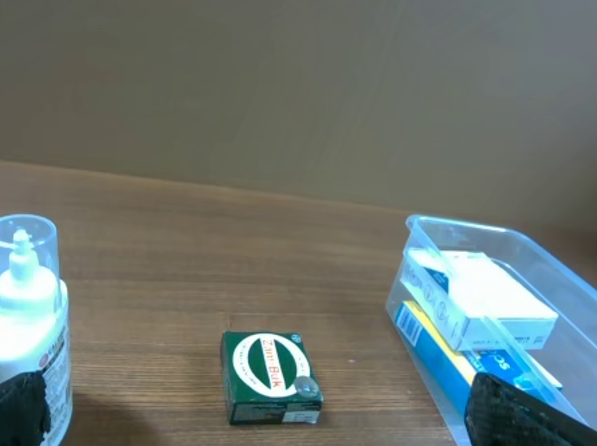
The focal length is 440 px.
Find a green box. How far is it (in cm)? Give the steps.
Position in the image: (273, 391)
Opposite edges: (223, 378), (315, 376)
Span in pixels = √((315 - 223)² + (378 - 376)²) = 92 px
Actual span ≈ 6.4 cm
Distance = focal length · actual span / span in pixels = 440 · 6.4 / 92 = 30.6 cm
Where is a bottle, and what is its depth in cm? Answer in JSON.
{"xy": [27, 332], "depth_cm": 19.5}
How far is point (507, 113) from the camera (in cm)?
63.4
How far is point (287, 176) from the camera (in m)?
0.64
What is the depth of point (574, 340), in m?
0.36
